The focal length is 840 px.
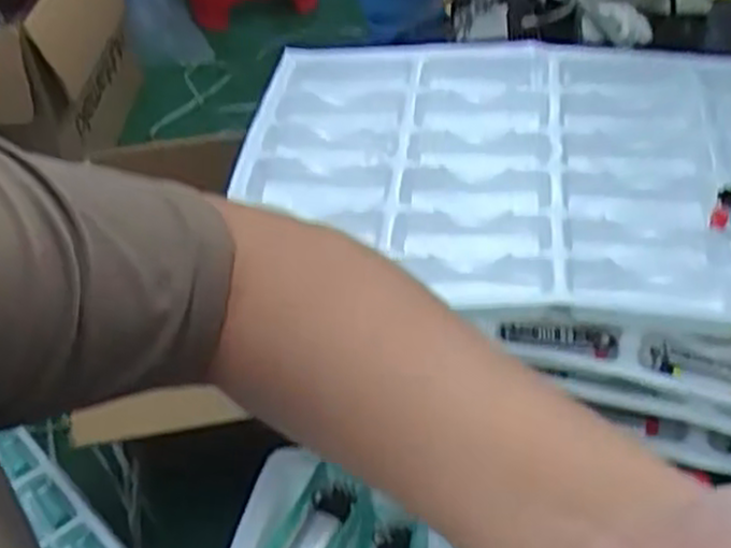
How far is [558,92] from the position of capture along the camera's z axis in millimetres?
677

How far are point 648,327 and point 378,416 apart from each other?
0.274 meters

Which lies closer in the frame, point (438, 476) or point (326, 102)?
point (438, 476)

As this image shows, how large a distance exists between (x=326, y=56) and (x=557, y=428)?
54.1 cm

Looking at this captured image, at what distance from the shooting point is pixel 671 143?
2.066 feet

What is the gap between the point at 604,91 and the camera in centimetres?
68.0

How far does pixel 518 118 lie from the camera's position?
0.664 metres

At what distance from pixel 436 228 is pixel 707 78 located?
278 millimetres

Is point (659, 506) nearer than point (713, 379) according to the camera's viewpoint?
Yes

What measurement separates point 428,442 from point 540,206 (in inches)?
12.49

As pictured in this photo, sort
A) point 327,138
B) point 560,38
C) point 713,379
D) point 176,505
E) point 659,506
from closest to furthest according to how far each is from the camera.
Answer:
1. point 659,506
2. point 713,379
3. point 327,138
4. point 560,38
5. point 176,505

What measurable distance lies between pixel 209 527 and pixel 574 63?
1.049 m

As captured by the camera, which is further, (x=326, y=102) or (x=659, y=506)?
(x=326, y=102)

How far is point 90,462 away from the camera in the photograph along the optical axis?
56.39 inches

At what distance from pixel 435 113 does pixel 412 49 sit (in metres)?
0.080

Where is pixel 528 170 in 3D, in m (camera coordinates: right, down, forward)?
(0.117, -0.074, 0.613)

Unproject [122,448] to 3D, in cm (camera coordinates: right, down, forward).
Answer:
(-41.6, 29.9, 142.0)

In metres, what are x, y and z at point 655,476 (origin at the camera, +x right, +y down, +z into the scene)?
(0.086, 0.061, 0.250)

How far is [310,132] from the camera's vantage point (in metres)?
0.683

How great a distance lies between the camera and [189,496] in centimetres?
142.8

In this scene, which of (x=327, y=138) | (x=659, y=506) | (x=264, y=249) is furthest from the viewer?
(x=327, y=138)

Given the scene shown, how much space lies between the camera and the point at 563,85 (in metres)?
0.681

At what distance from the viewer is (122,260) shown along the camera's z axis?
0.324 m
